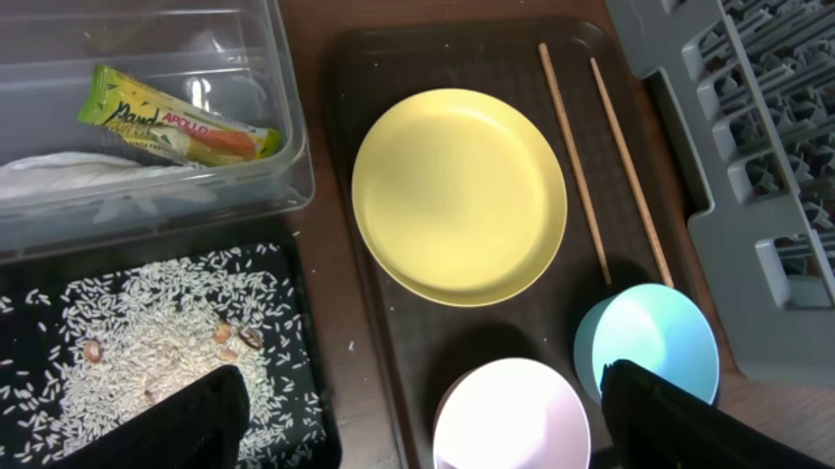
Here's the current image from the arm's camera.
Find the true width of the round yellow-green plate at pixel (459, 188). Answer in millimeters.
Approximately 183 millimeters.
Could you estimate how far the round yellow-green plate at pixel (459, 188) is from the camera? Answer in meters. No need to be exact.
The round yellow-green plate at pixel (459, 188) sits about 0.37 meters away.
